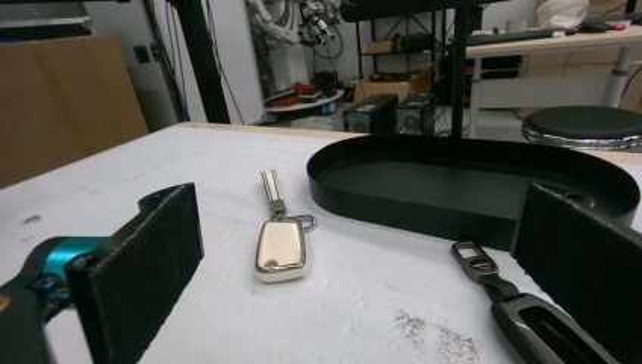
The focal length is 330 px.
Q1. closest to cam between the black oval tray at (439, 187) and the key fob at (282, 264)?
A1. key fob

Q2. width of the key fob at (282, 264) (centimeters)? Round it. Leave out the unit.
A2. 4

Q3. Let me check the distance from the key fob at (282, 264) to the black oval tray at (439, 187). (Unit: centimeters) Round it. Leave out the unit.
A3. 19

